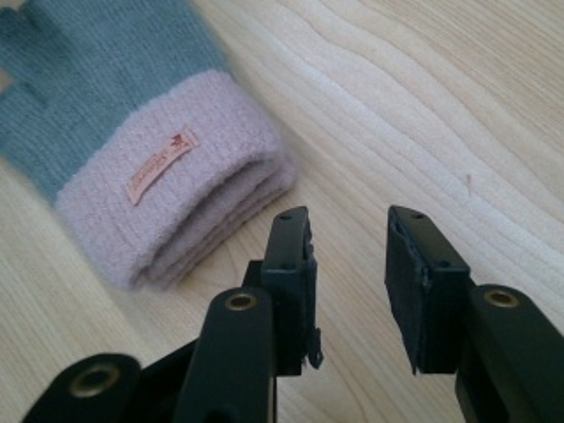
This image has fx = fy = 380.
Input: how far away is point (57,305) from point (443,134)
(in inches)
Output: Roughly 7.2 inches in a straight line.
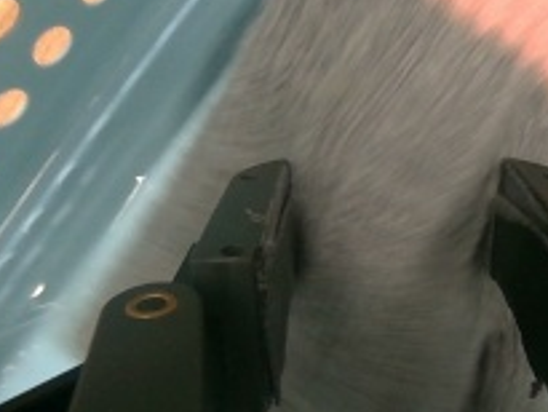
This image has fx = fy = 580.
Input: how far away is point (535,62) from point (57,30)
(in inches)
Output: Roughly 3.7 inches in a straight line.
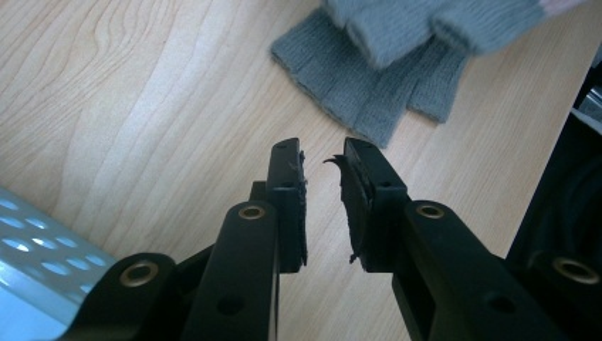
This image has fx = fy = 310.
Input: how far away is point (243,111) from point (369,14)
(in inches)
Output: Roughly 3.4 inches in a straight line.
